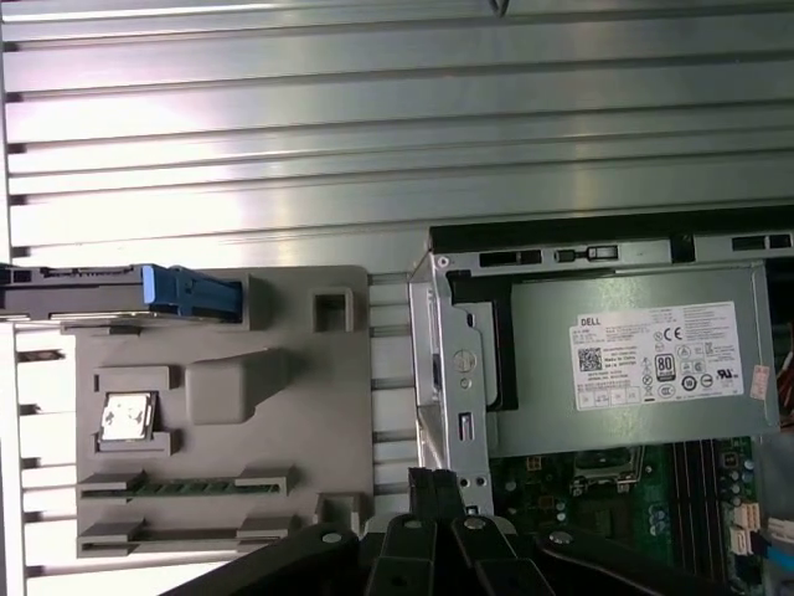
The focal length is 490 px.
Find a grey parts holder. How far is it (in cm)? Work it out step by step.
Pixel: (285, 381)
Opposite edges: (77, 415), (370, 405)
Size in pixels = sqrt((370 - 77)**2 + (415 - 405)**2) = 293 px
Actual size ~ 21.6 cm
Depth = focal length * actual size / size in pixels = 490 * 21.6 / 293 = 36.1 cm
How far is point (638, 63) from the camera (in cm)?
38.9
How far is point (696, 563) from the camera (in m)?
0.35
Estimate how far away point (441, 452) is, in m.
0.24
